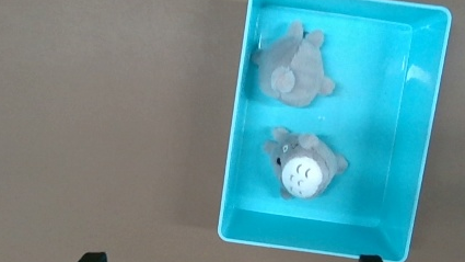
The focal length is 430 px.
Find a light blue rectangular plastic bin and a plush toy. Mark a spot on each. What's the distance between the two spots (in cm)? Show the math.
Light blue rectangular plastic bin: pixel (383, 48), depth ≈ 60.7 cm
Plush toy: pixel (291, 67), depth ≈ 53.5 cm
Difference in the image plane ≈ 14.2 cm
Depth difference = 60.7 - 53.5 = 7.2 cm
Total distance = √(difference in the image plane² + depth difference²) = √(14.2² + 7.2²) = 15.9 cm
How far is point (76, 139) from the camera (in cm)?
62.6
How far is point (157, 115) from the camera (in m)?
0.621
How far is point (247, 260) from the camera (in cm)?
64.3
